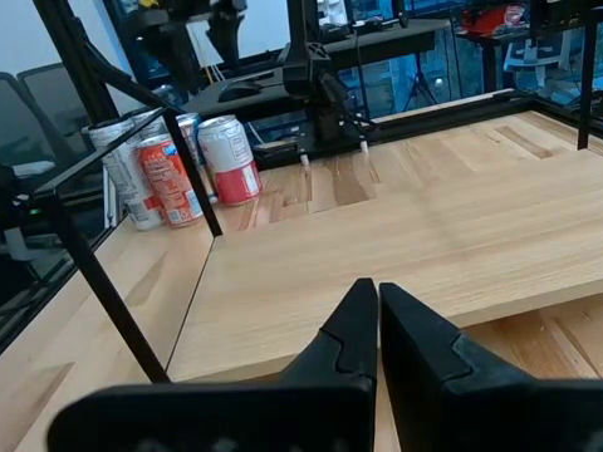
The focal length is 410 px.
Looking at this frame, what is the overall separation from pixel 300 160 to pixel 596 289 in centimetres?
56.2

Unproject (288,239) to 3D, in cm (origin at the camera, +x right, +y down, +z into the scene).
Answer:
(-1.1, 1.3, 39.4)

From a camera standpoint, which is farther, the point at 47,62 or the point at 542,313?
the point at 47,62

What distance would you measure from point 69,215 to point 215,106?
0.978 metres

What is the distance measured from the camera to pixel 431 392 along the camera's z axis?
6.0cm

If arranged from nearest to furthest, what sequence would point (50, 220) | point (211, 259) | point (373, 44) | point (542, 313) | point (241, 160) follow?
point (50, 220), point (542, 313), point (211, 259), point (241, 160), point (373, 44)

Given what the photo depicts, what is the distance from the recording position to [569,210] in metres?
0.307

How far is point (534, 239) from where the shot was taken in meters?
0.287

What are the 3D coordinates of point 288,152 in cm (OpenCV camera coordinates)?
(-2.1, -13.2, 74.1)

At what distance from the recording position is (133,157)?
57.4cm

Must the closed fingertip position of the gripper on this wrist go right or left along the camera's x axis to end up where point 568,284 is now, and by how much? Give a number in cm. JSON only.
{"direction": "right", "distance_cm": 14.5}

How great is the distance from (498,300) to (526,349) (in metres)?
0.049

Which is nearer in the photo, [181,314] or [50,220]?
[50,220]

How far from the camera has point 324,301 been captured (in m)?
0.293

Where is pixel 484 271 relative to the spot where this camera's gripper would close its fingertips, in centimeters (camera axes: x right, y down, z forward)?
(10.4, 1.3, 16.4)

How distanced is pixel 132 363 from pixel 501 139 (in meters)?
0.567

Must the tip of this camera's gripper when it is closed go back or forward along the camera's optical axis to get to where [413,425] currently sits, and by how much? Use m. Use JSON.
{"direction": "back", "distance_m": 0.037}

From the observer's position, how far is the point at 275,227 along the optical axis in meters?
0.419

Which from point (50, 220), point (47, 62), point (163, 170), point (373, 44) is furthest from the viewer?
point (47, 62)

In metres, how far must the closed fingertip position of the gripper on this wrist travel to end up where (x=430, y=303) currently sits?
0.167

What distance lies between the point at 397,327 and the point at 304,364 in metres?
0.024

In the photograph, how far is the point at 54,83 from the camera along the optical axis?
274.1 centimetres

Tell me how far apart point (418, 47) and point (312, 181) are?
2.143 ft

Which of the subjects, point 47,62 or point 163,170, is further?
point 47,62

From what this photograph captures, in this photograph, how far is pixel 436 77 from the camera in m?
3.164

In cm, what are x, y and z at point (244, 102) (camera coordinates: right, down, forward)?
(-15.0, -33.2, 111.5)

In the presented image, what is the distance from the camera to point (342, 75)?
1.154 m
